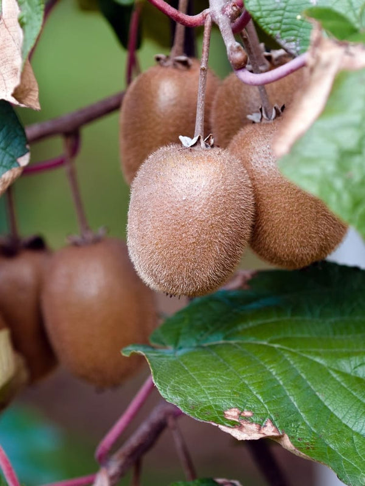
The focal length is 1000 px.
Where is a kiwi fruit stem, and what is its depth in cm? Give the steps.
Position in the image: (202, 81)
Edge pixels: (201, 146), (207, 16)
Apparent size = sqrt((207 - 201)**2 + (146 - 16)**2) = 130 px
Real size ~ 5.5 cm
Distance = focal length * real size / apparent size = 1000 * 5.5 / 130 = 42.3 cm
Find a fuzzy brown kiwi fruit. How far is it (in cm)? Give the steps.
Position in the image: (189, 219)
Edge pixels: (174, 294), (201, 149)
Apparent size = sqrt((201 - 174)**2 + (294 - 149)**2) = 147 px
Real size ~ 6.3 cm
Distance = focal length * real size / apparent size = 1000 * 6.3 / 147 = 42.9 cm
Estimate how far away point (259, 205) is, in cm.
44.0
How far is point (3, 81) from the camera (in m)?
0.416
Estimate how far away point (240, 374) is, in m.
0.472
